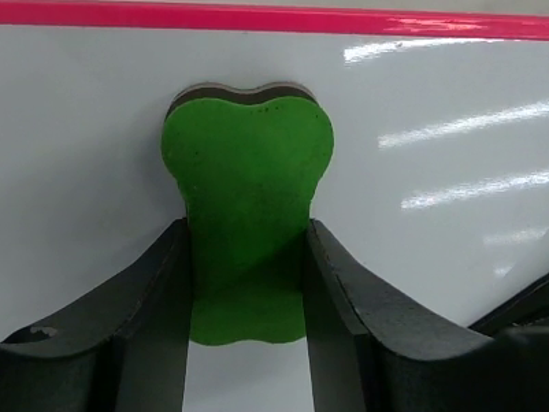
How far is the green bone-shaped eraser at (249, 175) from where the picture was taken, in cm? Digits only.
12.8

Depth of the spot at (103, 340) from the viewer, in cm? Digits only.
7.0

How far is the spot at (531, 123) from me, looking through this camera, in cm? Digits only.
15.3

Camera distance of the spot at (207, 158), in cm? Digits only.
12.5

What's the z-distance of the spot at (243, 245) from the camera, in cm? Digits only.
13.7

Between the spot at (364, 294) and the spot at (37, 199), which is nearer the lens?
spot at (364, 294)

